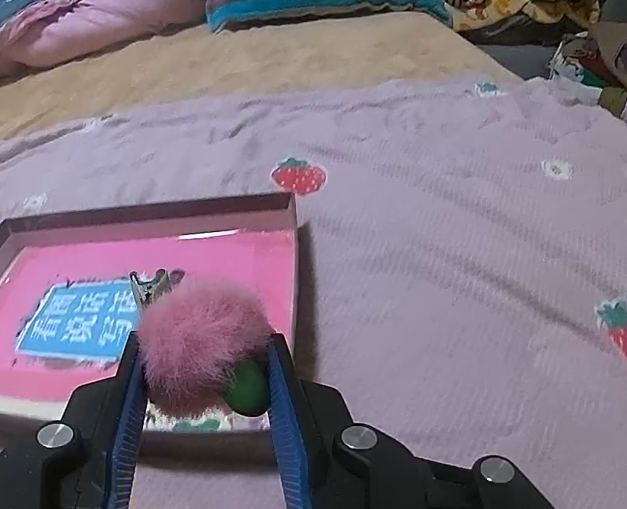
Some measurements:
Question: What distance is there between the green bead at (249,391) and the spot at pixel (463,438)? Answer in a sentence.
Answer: From the green bead at (249,391) to the spot at pixel (463,438) it is 19.0cm.

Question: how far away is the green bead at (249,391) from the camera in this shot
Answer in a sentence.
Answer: From the lens, the green bead at (249,391) is about 10.5cm away.

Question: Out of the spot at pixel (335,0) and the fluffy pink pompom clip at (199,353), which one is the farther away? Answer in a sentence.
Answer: Comparing the fluffy pink pompom clip at (199,353) and the spot at pixel (335,0), the more distant object is the spot at pixel (335,0).

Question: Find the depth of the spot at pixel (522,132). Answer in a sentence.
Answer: The camera sees the spot at pixel (522,132) at a depth of 51.0cm.

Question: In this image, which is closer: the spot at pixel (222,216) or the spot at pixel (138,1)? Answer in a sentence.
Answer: Between the spot at pixel (222,216) and the spot at pixel (138,1), the one closer to the camera is the spot at pixel (222,216).

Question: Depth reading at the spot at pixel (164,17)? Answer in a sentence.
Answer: In this image, the depth of the spot at pixel (164,17) is roughly 115.3cm.

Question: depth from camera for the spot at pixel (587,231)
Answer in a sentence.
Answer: The spot at pixel (587,231) is at a depth of 36.1cm.

